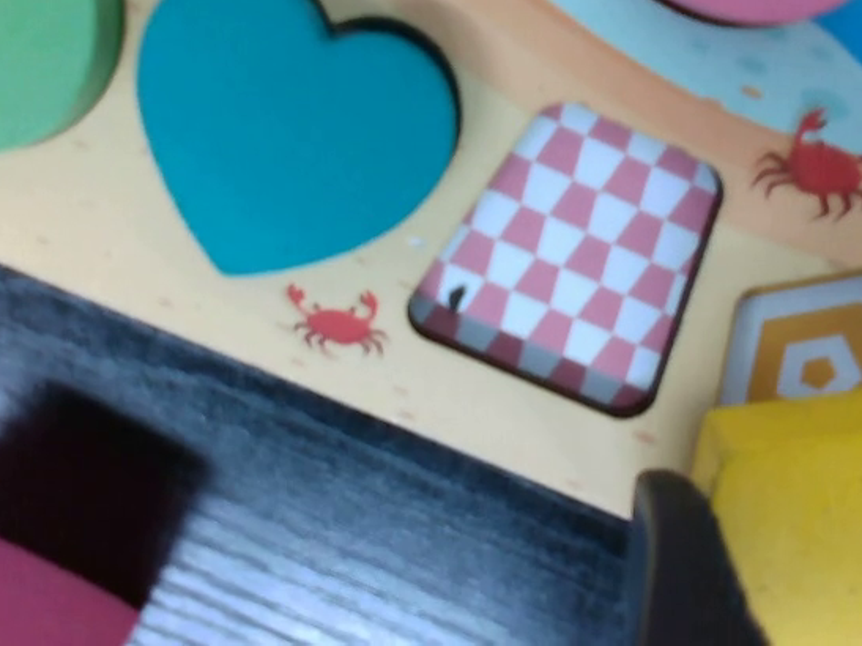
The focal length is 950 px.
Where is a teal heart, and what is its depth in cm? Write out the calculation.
Position in the image: (281, 111)
Edges: (154, 159), (428, 42)
Size in pixels = √((428 - 154)² + (159 - 42)²) = 298 px
True size ≈ 3.3 cm
Depth = focal length × true size / size in pixels = 950 × 3.3 / 298 = 10.5 cm
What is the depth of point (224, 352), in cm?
12.0
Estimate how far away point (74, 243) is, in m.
0.116
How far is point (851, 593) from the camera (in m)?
0.110
